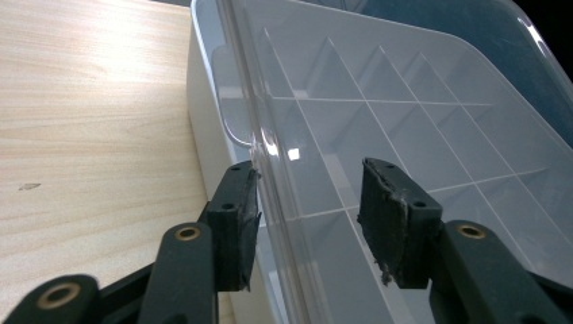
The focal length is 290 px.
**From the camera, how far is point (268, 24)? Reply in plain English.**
It's roughly 21.8 cm from the lens.

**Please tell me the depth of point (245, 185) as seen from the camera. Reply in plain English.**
Maybe 8.6 cm.

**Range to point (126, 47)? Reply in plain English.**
Looks like 24.3 cm.

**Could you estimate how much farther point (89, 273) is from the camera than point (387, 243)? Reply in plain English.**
Around 6.5 cm deeper.

